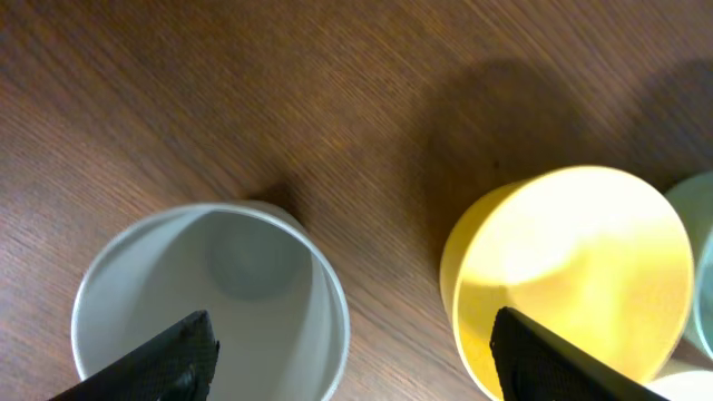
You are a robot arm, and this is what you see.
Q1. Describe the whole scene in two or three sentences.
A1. Several plain, open-topped cups sit on a dark brown wood-grain surface, including a pale grey one on the left and a yellow one on the right. Part of a teal cup and a white object show at the right edge. Two black gripper fingers reach in from the bottom.

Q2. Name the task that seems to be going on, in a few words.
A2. Picking up or sorting cups

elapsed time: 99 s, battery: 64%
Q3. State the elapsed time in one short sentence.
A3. The elapsed time is 99 seconds.

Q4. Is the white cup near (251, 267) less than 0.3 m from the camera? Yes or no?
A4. Yes

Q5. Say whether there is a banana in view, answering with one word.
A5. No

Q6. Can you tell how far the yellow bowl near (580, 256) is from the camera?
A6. Estimated at 0.208 m.

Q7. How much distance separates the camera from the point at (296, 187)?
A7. It's roughly 0.186 m from the lens.

